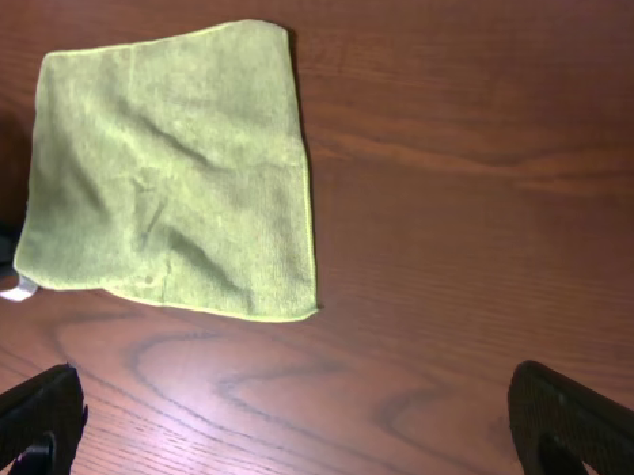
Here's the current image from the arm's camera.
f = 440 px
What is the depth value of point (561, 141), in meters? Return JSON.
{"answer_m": 0.380}
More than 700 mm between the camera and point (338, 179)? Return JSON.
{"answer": false}
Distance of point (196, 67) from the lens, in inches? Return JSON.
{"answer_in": 17.4}
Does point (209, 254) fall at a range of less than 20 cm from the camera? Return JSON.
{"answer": false}
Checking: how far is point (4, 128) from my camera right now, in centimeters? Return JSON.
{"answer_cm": 46.5}
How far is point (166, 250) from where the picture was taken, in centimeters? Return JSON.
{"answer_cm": 41.5}
